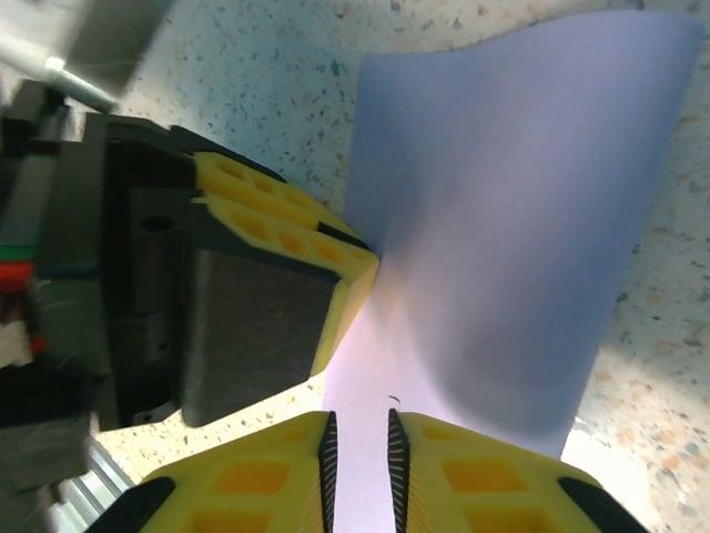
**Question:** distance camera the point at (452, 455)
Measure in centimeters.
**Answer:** Roughly 6.9 cm.

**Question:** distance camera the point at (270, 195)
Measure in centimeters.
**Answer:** Roughly 12.6 cm.

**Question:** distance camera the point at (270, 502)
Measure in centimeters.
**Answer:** Roughly 5.7 cm.

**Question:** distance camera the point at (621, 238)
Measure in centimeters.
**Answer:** Roughly 11.0 cm.

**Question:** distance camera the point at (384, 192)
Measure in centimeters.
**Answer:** Roughly 14.2 cm.

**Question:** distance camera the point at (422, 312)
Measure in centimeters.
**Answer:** Roughly 14.2 cm.

